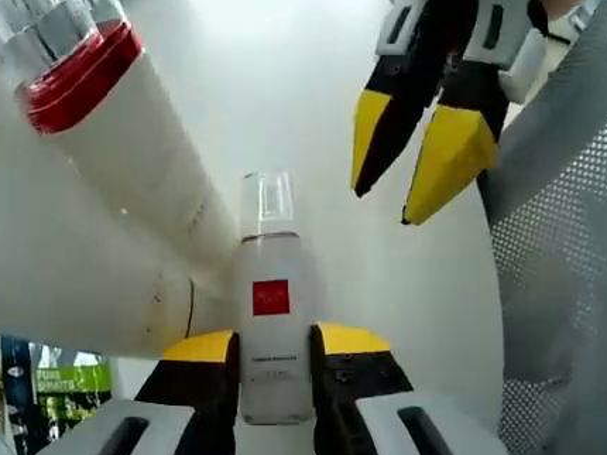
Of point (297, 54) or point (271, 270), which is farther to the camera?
point (297, 54)

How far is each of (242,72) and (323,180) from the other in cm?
14.5

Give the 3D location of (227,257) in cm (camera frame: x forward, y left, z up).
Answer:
(15.8, 4.0, -1.7)

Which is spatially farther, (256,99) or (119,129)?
(256,99)

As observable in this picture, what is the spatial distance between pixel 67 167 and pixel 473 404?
19.6cm

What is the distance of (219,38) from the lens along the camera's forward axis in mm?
286

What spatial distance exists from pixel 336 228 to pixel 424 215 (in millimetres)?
71

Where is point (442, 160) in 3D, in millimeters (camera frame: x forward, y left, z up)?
(97, -50, 22)

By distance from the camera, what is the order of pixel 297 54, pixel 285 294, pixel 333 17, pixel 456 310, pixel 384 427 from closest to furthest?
pixel 384 427, pixel 285 294, pixel 456 310, pixel 297 54, pixel 333 17

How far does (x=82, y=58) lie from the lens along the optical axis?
50mm

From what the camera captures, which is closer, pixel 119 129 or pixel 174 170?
pixel 119 129

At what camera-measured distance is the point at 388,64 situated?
125 millimetres

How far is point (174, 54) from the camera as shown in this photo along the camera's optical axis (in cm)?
28.1

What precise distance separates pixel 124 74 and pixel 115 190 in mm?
33

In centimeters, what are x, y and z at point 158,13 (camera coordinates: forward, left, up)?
(36.7, 23.6, 35.9)

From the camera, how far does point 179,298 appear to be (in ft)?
0.366

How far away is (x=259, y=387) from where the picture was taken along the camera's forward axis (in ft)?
0.346

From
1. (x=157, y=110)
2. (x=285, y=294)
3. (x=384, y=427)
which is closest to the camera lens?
(x=384, y=427)

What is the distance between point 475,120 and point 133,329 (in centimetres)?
13.2

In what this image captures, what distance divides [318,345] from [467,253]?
0.108 meters

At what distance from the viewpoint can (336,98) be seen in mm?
220

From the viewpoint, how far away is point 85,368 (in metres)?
0.133

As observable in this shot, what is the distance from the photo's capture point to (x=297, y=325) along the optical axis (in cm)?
11.8
